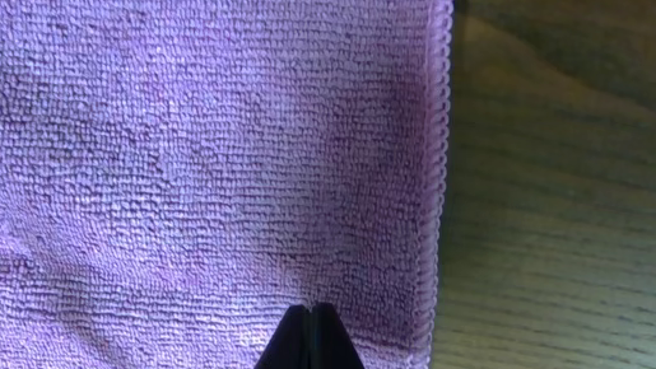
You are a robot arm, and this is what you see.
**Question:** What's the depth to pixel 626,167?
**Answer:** 10.2 centimetres

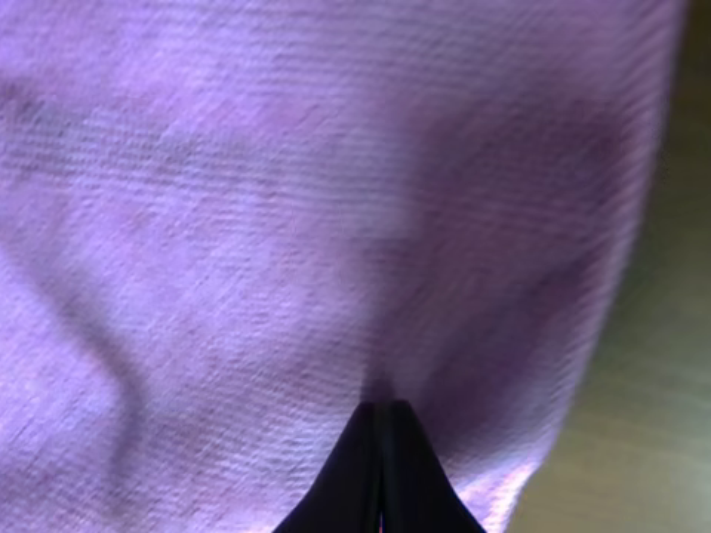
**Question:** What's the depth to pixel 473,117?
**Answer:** 7.9 centimetres

